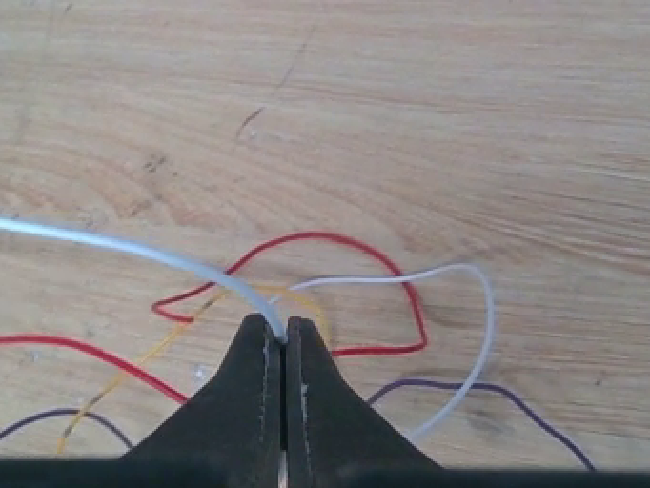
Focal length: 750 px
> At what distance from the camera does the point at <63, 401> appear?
28.0 cm from the camera.
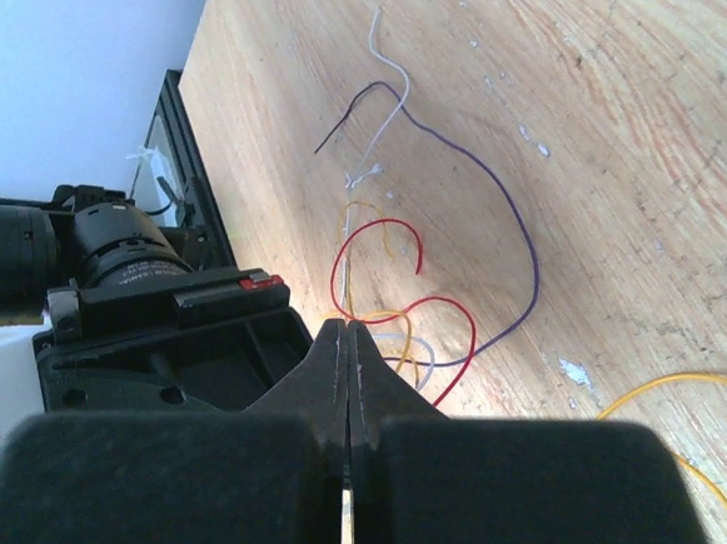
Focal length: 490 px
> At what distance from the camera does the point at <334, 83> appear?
37.4 cm from the camera.
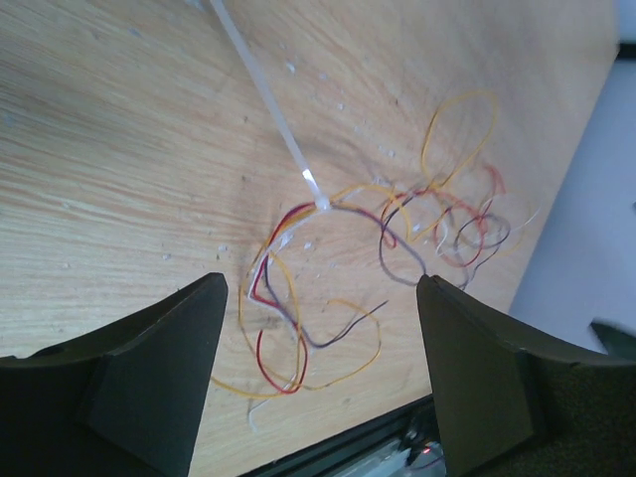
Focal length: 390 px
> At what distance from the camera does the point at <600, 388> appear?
5.0 cm from the camera.
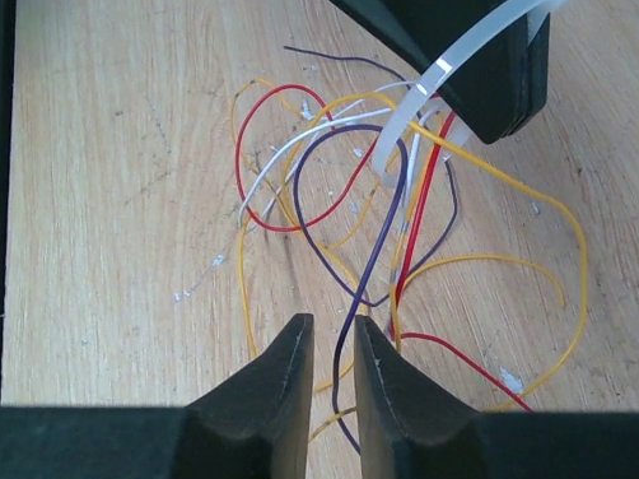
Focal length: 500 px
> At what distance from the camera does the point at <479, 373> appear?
24.4 cm from the camera.
